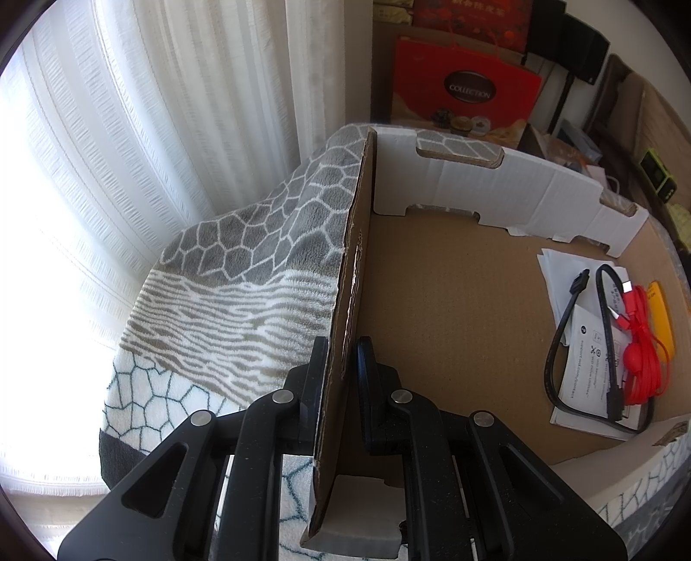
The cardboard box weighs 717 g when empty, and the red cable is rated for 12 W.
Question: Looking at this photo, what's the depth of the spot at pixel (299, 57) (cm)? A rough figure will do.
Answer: Roughly 18 cm.

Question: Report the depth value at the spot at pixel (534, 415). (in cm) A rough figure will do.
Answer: Roughly 10 cm.

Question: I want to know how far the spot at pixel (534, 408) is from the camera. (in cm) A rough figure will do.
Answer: Roughly 11 cm.

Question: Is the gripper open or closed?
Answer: The gripper is partly open, with its two fingers on either side of the box wall.

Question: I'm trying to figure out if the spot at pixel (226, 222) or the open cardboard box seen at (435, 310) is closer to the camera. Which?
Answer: The open cardboard box seen at (435, 310).

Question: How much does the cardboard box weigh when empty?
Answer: The cardboard box weighs 717 g when empty.

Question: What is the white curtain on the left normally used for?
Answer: It is normally used to cover a window for privacy and to soften the light.

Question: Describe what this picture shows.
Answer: A black gripper has its fingers on either side of the wall of an open cardboard box holding cables and papers, which sits on a patterned grey-and-white cloth near a white curtain.

